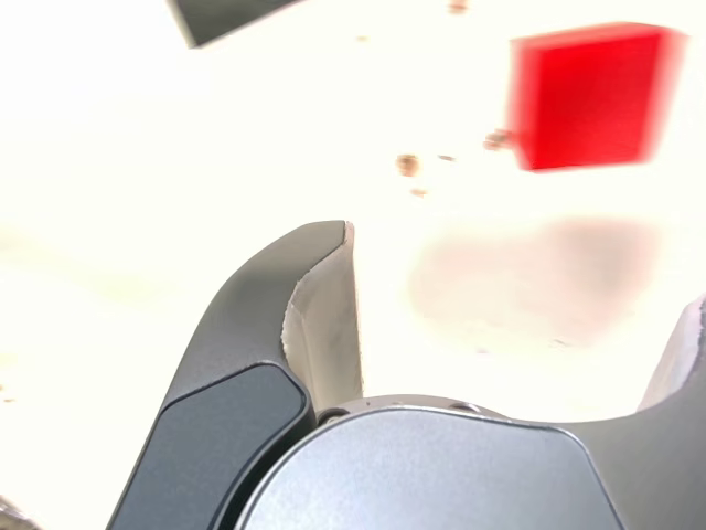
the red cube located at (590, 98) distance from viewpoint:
0.143 m
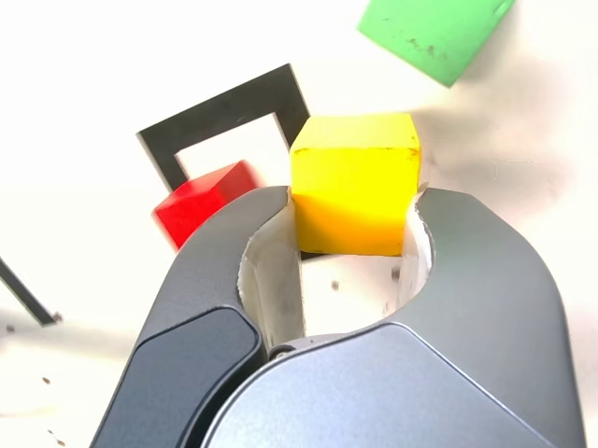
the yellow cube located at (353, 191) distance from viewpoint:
0.108 m
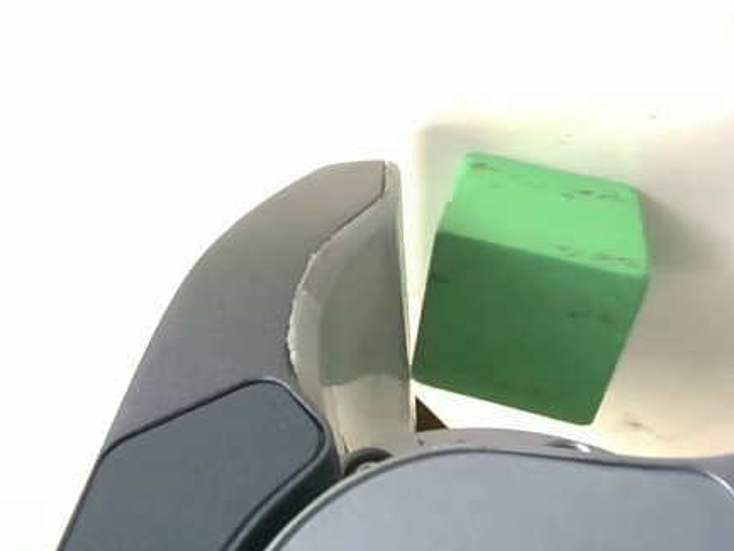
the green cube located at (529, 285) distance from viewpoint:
0.123 m
